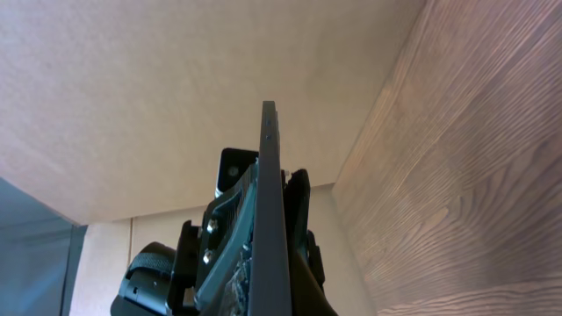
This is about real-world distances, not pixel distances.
point (426, 252) / point (500, 140) distance: 10.8 inches
point (72, 13) depth (from camera): 13.1 inches
point (501, 262) z distance from camera: 14.9 inches
